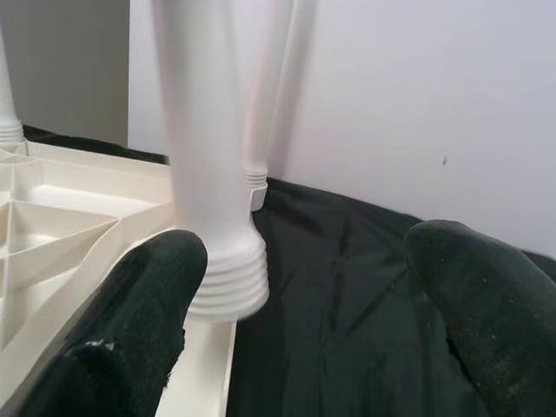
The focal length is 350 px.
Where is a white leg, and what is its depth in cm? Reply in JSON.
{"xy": [259, 123], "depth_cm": 50.1}
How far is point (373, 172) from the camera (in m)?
0.487
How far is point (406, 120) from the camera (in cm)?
46.2
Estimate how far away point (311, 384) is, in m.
0.222
